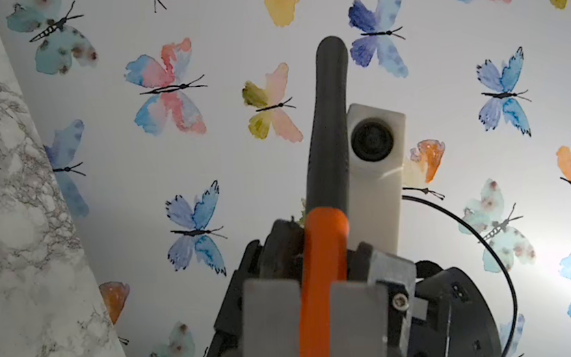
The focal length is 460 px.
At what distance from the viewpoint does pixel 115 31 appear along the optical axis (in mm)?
696

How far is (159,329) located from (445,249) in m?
0.47

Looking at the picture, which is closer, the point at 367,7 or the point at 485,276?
the point at 367,7

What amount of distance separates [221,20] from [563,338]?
0.74 m

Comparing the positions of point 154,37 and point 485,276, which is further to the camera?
point 485,276

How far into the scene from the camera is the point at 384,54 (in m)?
0.72

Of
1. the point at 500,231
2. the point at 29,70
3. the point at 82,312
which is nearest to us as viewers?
the point at 82,312

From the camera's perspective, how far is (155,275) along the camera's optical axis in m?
0.75

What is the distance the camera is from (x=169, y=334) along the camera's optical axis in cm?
76.1

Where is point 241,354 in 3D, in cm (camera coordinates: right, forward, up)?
(-0.9, 10.0, -3.3)

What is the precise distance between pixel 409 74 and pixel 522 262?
1.122 ft

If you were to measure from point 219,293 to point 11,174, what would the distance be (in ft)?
1.14

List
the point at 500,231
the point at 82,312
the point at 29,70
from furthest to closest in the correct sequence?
1. the point at 500,231
2. the point at 29,70
3. the point at 82,312

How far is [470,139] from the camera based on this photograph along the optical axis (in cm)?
74.6

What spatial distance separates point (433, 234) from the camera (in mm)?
762

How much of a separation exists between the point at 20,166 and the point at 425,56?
598 millimetres

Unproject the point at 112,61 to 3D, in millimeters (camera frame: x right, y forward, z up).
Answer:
(-266, 702, 171)

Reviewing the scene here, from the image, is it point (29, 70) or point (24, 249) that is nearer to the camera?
point (24, 249)

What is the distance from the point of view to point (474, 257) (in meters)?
0.77

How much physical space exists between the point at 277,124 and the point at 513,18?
1.390 feet

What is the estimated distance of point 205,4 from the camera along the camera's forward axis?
699 mm

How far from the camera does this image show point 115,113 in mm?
712

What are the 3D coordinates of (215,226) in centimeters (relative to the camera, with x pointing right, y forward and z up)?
(-10.8, 74.4, -6.6)
